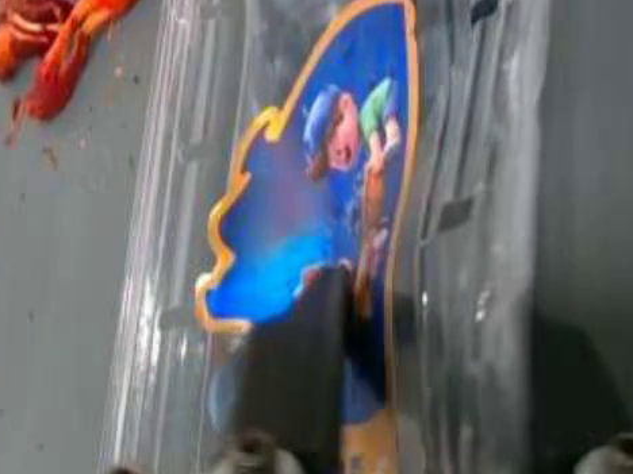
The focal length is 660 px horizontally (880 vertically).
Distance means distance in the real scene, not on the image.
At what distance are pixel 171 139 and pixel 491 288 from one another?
118 mm

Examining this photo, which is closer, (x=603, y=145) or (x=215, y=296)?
(x=603, y=145)

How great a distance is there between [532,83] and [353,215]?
4.4 cm

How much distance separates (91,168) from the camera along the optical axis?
10.74 inches

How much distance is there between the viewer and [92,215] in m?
0.26

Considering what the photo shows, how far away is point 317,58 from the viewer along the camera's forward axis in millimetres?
171

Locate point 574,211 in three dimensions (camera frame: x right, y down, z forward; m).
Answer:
(0.052, -0.004, 0.131)

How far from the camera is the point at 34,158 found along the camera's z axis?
309 mm

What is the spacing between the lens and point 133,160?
0.25 meters

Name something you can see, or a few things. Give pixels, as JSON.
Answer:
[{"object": "lid", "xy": [340, 250]}]

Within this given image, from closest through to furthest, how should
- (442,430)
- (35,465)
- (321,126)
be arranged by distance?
(442,430), (321,126), (35,465)

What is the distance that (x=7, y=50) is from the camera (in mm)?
329

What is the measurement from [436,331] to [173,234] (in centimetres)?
9.9

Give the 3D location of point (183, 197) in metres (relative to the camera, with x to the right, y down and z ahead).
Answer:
(-0.040, -0.008, 0.200)

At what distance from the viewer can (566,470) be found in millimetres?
85

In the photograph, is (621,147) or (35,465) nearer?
(621,147)

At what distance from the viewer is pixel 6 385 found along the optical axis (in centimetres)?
27.6

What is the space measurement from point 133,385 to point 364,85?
102 mm
